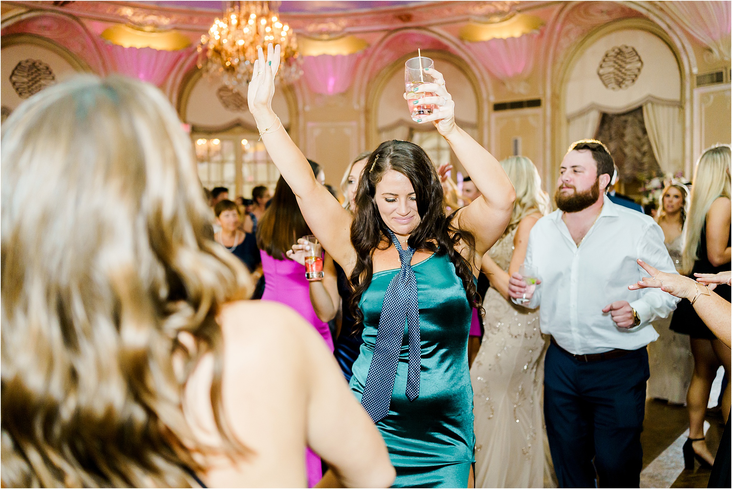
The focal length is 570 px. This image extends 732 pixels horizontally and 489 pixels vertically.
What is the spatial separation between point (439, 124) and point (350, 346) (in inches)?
54.8

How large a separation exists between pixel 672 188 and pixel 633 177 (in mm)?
4918

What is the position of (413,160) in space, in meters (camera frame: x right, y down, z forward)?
(0.17, -0.29, 1.98)

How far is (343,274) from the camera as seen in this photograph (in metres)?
2.73

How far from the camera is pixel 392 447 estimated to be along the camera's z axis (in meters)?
1.86

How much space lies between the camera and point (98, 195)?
687 mm

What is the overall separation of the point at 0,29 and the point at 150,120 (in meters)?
11.1

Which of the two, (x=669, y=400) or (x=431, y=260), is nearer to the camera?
(x=431, y=260)

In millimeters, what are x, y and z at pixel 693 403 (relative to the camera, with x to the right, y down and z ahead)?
(2038, 991, 3547)

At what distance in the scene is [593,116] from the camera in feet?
30.5

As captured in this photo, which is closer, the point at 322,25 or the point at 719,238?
the point at 719,238

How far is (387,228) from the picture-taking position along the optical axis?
206 cm

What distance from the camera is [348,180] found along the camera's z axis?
3006 mm

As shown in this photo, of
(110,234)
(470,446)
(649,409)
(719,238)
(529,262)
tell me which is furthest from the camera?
(649,409)

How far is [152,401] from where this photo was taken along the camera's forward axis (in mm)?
717

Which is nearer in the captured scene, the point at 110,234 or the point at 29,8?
the point at 110,234

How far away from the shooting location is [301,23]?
1072 centimetres

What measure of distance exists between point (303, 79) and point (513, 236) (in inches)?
334

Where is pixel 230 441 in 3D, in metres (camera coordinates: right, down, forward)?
(-0.18, 0.26, 0.74)

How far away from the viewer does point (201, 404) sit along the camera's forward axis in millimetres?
751

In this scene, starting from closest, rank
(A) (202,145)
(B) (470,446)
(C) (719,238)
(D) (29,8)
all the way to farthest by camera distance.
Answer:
(B) (470,446), (C) (719,238), (D) (29,8), (A) (202,145)

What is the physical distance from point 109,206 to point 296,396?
344mm

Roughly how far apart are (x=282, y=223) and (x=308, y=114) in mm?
8456
